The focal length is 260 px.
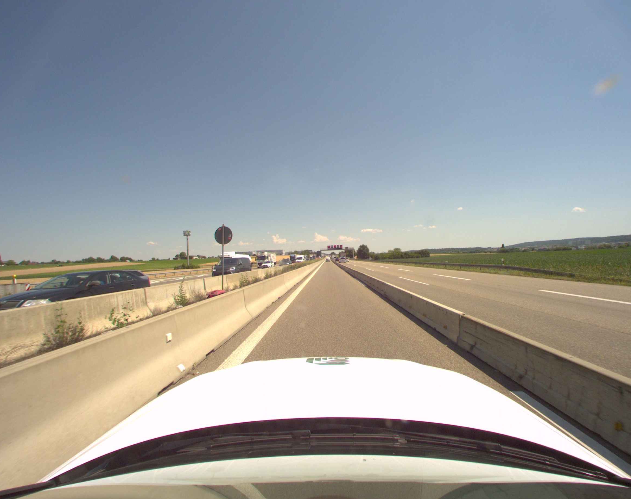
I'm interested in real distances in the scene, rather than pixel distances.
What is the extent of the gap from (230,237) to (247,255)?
5544cm

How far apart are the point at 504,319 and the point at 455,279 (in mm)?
12474

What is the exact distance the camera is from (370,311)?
736cm

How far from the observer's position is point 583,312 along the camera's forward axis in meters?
6.69

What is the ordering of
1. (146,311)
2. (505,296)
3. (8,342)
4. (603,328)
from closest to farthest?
1. (8,342)
2. (603,328)
3. (146,311)
4. (505,296)

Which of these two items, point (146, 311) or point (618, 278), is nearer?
point (146, 311)

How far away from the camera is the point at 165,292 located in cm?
853

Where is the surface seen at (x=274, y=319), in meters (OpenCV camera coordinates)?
(-1.05, 1.75, 6.67)

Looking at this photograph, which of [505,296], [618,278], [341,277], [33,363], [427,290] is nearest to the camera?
[33,363]

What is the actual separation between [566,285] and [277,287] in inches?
556

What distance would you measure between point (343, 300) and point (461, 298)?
4348mm

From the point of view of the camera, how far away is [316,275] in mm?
24192

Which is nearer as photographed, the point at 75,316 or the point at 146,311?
the point at 75,316

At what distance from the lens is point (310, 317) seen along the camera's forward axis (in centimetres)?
669

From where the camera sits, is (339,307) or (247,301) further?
(339,307)

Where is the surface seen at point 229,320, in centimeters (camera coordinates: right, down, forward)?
(-178, 146, 547)

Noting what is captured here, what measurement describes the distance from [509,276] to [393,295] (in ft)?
51.2

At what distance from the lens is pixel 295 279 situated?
16.1 meters

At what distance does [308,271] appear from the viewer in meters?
27.5

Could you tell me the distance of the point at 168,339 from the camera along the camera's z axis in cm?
347

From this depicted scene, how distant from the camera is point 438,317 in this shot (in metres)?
5.34

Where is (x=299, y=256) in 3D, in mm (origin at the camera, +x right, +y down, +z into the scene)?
(-4470, 1901, 74092)

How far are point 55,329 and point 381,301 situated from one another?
26.8 feet
